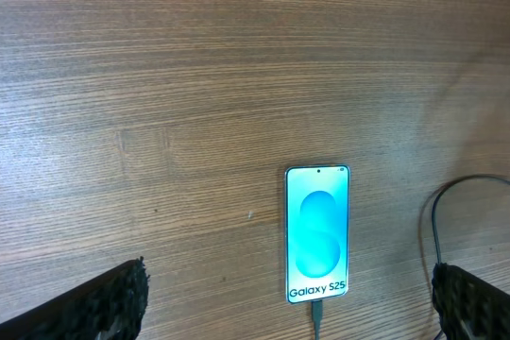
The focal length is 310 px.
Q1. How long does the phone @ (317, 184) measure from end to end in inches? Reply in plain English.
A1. The longest measurement of the phone @ (317, 184) is around 5.6 inches.

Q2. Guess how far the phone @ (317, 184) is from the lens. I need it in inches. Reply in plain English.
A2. The phone @ (317, 184) appears at a camera distance of 12.3 inches.

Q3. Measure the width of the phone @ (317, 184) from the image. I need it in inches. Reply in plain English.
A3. The estimated width of the phone @ (317, 184) is 2.6 inches.

